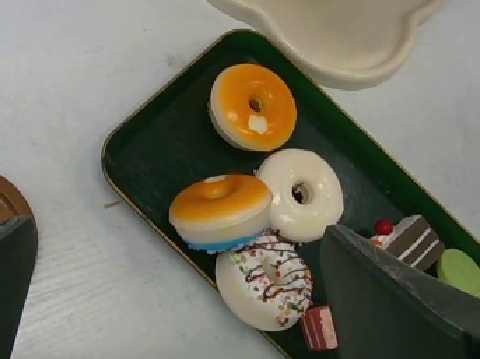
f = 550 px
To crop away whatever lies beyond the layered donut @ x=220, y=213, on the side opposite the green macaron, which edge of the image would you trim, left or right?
Left.
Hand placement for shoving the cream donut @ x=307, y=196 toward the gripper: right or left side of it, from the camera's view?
Right.
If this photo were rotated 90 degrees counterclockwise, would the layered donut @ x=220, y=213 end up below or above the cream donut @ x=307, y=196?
Below.
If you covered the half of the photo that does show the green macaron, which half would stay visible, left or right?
Left.
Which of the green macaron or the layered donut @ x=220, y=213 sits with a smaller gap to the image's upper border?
The layered donut.
